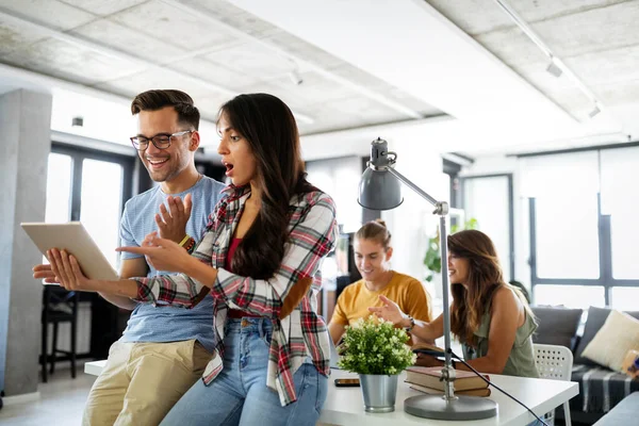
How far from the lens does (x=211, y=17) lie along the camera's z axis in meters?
4.13

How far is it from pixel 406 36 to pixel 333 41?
1.61 feet

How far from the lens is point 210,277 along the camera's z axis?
137 centimetres

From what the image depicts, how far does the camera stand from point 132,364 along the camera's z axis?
5.52 ft

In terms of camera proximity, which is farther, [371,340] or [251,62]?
[251,62]

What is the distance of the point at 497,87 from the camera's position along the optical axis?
557 centimetres

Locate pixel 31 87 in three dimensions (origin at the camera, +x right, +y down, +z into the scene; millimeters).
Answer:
(-2513, -1092, 5445)

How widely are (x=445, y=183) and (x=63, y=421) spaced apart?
6045mm

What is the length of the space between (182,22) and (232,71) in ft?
3.65

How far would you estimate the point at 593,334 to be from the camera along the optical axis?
206 inches

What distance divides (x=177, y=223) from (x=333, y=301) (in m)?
6.12

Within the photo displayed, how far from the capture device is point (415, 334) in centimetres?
274

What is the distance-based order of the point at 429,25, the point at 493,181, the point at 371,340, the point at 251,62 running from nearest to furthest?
the point at 371,340, the point at 429,25, the point at 251,62, the point at 493,181

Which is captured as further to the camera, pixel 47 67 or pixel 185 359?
pixel 47 67

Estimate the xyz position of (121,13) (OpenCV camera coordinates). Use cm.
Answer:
(-133, -134, 420)

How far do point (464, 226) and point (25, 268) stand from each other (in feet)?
19.1

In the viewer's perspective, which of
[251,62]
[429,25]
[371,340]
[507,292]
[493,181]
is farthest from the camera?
[493,181]

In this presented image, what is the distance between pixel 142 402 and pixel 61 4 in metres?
3.32

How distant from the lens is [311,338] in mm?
1445

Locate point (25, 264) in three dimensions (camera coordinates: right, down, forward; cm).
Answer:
(-249, 44, 528)

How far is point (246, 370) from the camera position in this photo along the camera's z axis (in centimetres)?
146

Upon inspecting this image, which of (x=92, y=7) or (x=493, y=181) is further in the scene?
(x=493, y=181)

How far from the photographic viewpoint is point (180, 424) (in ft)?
4.84
